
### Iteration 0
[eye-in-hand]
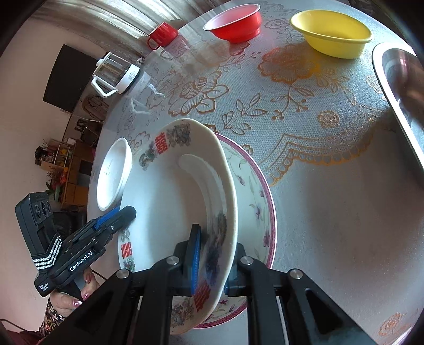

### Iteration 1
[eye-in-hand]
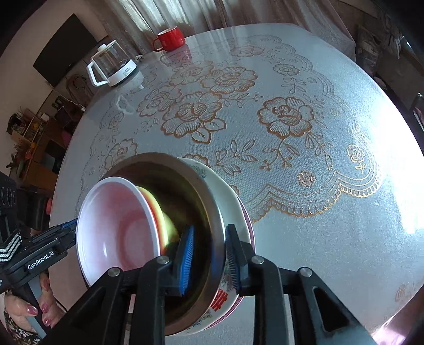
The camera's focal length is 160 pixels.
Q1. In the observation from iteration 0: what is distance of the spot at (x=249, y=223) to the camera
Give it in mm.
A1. 120mm

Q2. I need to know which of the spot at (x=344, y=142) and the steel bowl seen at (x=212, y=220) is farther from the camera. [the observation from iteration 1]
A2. the spot at (x=344, y=142)

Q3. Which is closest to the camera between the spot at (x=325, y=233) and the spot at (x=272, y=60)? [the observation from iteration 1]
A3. the spot at (x=325, y=233)

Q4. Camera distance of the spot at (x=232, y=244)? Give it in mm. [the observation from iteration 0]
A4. 77mm

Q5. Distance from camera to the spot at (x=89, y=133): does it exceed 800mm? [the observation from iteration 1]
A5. no

